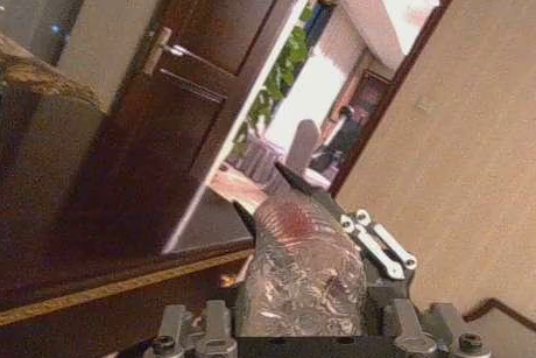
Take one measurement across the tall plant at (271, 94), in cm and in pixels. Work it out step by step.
Physical size ≈ 110.9 cm
Endpoints: (239, 155), (305, 33)
Apparent size = √((305 − 239)² + (155 − 33)²) = 139 px
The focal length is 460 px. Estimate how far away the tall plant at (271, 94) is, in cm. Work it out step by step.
Depth = focal length × physical size ÷ apparent size = 460 × 110.9 ÷ 139 = 367.0 cm
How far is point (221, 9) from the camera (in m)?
2.418
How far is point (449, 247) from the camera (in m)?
2.449
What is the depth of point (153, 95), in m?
2.367
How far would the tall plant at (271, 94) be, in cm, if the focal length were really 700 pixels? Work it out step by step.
Depth = focal length × physical size ÷ apparent size = 700 × 110.9 ÷ 139 = 558.5 cm
